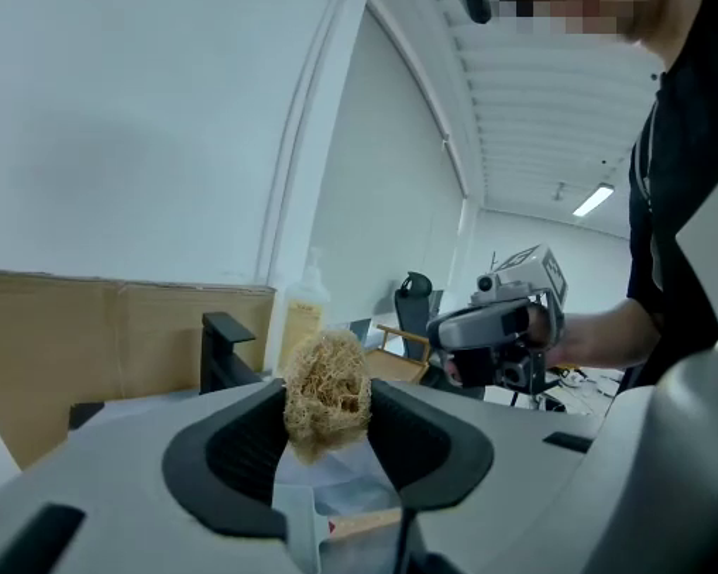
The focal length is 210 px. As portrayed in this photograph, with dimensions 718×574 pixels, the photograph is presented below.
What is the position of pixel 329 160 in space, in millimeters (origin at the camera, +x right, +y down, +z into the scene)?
(-114, -539, 810)

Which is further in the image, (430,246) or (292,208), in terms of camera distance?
(430,246)

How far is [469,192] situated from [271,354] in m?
4.029

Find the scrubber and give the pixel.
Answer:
(327, 391)

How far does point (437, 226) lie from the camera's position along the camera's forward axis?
2.318 metres

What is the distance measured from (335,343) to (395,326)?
1.750 meters

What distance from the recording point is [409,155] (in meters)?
1.426

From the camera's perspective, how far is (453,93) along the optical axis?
1.498 m

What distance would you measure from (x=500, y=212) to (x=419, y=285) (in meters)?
3.470

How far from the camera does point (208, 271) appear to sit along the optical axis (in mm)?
357

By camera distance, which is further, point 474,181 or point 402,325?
point 474,181

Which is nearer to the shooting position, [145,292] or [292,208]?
[145,292]

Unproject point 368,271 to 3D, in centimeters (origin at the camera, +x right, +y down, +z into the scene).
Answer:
(6.0, -9.3, 127.6)

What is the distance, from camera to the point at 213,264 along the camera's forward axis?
36.4cm

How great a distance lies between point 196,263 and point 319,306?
25.9cm

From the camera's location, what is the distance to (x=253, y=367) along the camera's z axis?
45.4 centimetres

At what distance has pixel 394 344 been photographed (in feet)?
4.596

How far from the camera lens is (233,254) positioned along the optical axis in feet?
1.298
